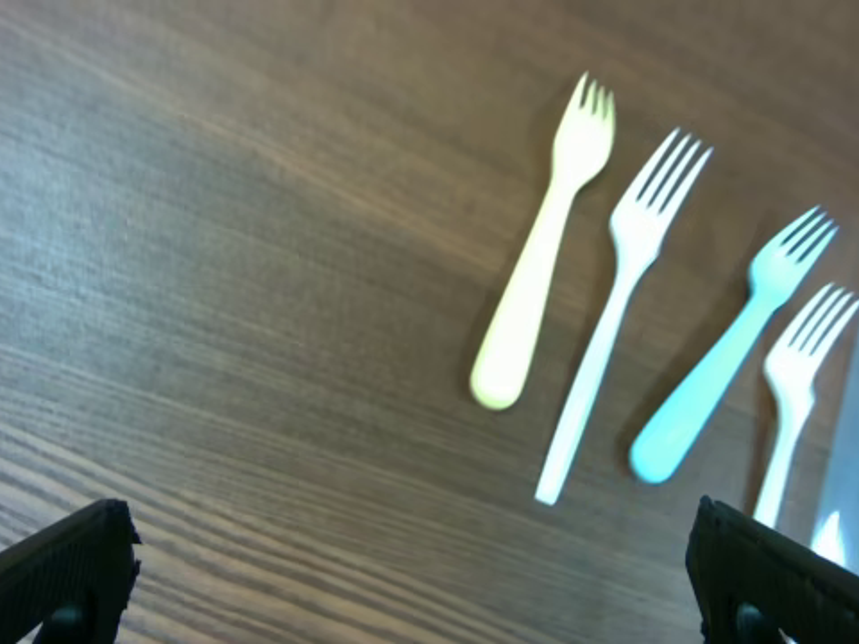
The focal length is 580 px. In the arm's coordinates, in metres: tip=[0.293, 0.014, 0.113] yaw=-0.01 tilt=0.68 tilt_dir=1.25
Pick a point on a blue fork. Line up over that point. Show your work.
Blue fork: at (727, 358)
Spot straight below the gripper: (329, 472)
Offset right in the image ≈ 0.177 m
Offset up in the image ≈ 0.049 m
Image right, in the arm's axes = (cos(yaw), sin(yaw)) = (cos(-0.01), sin(-0.01)) = (1.000, -0.010)
Image up, in the arm's axes = (-sin(yaw), cos(yaw)) = (0.010, 1.000)
Move = offset right × image right + offset up × image up = 0.177 × (1.000, -0.010) + 0.049 × (0.010, 1.000) = (0.177, 0.047) m
New position = tip + move = (0.293, 0.014) + (0.177, 0.047) = (0.470, 0.061) m
Length of the move = √(0.177² + 0.047²) = 0.183 m
Lined up before moving (within 0.02 m)? 0.183 ≥ 0.02, so no
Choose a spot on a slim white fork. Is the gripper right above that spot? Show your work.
Slim white fork: at (618, 303)
Spot straight below the gripper: (329, 472)
Offset right in the image ≈ 0.124 m
Offset up in the image ≈ 0.071 m
Image right, in the arm's axes = (cos(yaw), sin(yaw)) = (cos(-0.01), sin(-0.01)) = (1.000, -0.010)
Image up, in the arm's axes = (-sin(yaw), cos(yaw)) = (0.010, 1.000)
Move = offset right × image right + offset up × image up = 0.124 × (1.000, -0.010) + 0.071 × (0.010, 1.000) = (0.125, 0.070) m
New position = tip + move = (0.293, 0.014) + (0.125, 0.070) = (0.418, 0.084) m
Length of the move = √(0.125² + 0.070²) = 0.143 m
Lined up (within 0.02 m)? 0.143 ≥ 0.02, so no
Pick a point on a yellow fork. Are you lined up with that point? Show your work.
Yellow fork: at (537, 251)
Spot straight below the gripper: (329, 472)
Offset right in the image ≈ 0.084 m
Offset up in the image ≈ 0.091 m
Image right, in the arm's axes = (cos(yaw), sin(yaw)) = (cos(-0.01), sin(-0.01)) = (1.000, -0.010)
Image up, in the arm's axes = (-sin(yaw), cos(yaw)) = (0.010, 1.000)
Move = offset right × image right + offset up × image up = 0.084 × (1.000, -0.010) + 0.091 × (0.010, 1.000) = (0.085, 0.090) m
New position = tip + move = (0.293, 0.014) + (0.085, 0.090) = (0.378, 0.104) m
Length of the move = √(0.085² + 0.090²) = 0.124 m
Lined up (within 0.02 m)? 0.124 ≥ 0.02, so no
